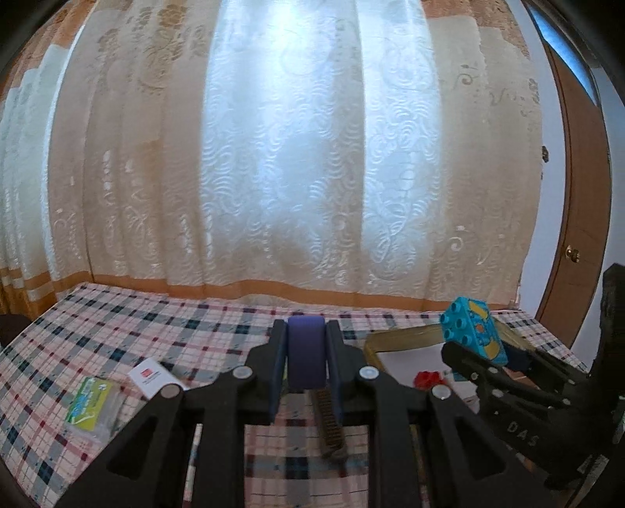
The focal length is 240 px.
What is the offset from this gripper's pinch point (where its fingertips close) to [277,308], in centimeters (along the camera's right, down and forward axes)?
(-5.1, 3.9, 29.4)

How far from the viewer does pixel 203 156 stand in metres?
0.314

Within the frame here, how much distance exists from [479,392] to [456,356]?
35 mm

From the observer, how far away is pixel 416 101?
0.291 meters

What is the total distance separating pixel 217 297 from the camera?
1.383 ft

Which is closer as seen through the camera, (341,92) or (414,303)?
(341,92)

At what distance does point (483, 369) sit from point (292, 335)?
0.389ft

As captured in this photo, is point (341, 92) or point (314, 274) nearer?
point (341, 92)

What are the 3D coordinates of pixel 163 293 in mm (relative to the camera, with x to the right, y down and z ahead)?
(-284, 52, 415)

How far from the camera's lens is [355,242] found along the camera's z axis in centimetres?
39.2

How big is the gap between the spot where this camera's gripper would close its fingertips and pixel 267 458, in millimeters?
148

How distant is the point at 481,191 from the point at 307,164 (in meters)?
0.338

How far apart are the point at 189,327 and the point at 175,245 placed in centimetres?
14.7

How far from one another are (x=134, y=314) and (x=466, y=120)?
70.4 cm

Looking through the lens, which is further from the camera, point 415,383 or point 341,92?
point 341,92

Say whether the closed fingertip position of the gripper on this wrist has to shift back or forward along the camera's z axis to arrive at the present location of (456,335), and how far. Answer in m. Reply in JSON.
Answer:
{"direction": "forward", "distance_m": 0.024}

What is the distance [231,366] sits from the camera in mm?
276

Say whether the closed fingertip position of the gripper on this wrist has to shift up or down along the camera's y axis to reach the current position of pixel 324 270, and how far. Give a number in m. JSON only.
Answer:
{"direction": "up", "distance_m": 0.029}

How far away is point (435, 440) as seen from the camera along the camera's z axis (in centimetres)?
4.9

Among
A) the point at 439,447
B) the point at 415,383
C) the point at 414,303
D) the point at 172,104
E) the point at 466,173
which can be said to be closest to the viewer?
the point at 439,447

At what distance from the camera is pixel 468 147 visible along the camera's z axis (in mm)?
329

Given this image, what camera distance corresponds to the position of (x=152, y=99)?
27.7 centimetres

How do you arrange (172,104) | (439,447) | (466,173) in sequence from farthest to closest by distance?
(466,173)
(172,104)
(439,447)

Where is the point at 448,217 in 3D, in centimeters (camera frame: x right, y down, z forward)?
(27.1, -9.4, 39.0)

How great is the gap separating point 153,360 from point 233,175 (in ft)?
0.951

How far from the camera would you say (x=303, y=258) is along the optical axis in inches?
16.23

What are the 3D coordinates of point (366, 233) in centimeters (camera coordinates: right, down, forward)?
(10.5, -5.8, 40.0)
